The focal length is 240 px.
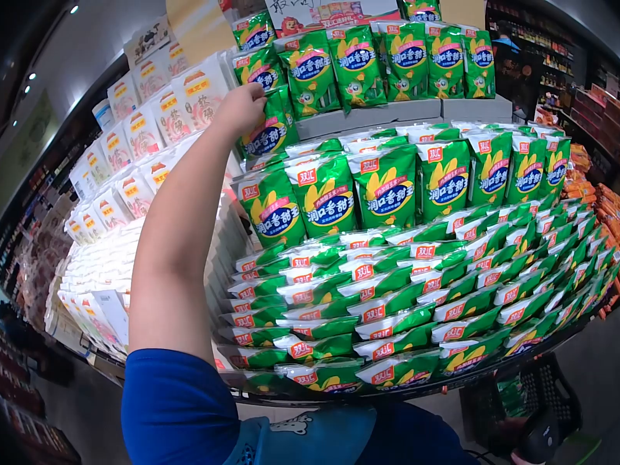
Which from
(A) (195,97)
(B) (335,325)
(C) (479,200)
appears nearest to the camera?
(B) (335,325)

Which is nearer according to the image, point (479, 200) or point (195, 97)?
point (479, 200)

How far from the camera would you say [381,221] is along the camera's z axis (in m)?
0.413

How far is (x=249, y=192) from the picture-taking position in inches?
15.64

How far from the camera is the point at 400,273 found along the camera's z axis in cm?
31.4

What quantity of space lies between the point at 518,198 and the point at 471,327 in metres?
0.304

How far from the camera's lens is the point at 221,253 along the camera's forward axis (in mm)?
392

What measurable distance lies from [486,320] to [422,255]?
147 millimetres

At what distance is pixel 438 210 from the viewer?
38.5cm

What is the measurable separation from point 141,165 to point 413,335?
0.631 m

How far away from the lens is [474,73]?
364mm

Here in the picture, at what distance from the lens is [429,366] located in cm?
23.9

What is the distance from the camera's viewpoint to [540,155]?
0.284 meters

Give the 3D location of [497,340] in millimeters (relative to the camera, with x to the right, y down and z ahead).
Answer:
(240, 138, 213)

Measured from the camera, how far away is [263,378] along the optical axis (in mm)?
260

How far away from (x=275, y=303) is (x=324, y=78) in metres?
0.439

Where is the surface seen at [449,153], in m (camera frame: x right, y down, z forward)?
(0.229, -0.135, 0.331)

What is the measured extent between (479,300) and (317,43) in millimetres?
541

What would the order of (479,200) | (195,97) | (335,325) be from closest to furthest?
(335,325) < (479,200) < (195,97)

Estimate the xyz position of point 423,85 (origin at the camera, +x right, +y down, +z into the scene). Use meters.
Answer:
(0.246, -0.333, 0.417)

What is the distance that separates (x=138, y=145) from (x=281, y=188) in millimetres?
485
